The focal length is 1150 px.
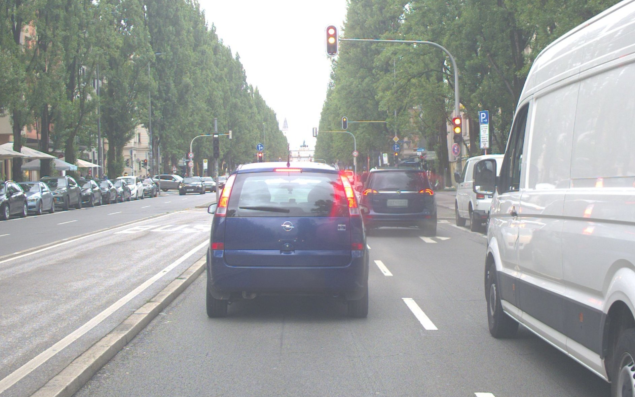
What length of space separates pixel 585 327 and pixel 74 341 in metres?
4.38

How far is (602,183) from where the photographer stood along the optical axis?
6.79 meters

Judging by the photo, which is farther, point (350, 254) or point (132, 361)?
point (350, 254)

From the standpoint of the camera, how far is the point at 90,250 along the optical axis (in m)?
20.5

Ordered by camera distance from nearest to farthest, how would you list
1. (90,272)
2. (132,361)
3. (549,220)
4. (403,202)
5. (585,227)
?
1. (585,227)
2. (549,220)
3. (132,361)
4. (90,272)
5. (403,202)

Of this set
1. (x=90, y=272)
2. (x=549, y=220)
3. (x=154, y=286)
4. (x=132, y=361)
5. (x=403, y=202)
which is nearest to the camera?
(x=549, y=220)

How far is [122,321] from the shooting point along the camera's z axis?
10734 mm

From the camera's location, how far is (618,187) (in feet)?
21.3

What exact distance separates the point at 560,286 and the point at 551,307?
0.21m

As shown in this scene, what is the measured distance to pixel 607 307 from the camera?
21.9ft

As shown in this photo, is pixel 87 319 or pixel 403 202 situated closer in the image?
pixel 87 319

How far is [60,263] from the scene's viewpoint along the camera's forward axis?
17602mm

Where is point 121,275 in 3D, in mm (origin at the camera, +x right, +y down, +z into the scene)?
(-2640, 1033, 15546)

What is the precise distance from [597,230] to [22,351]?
468cm

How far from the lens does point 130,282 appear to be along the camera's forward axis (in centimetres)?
1454

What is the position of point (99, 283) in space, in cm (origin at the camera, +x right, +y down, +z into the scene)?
(-274, 105, 1447)

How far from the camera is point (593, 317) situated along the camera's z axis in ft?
23.0

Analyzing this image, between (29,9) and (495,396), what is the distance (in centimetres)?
5888

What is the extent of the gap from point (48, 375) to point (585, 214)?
3.75 m

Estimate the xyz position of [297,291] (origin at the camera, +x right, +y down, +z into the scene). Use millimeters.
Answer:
(-194, 908, 11332)

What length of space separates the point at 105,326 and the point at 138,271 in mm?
5832

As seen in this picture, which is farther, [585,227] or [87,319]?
[87,319]

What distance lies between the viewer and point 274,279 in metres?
11.4
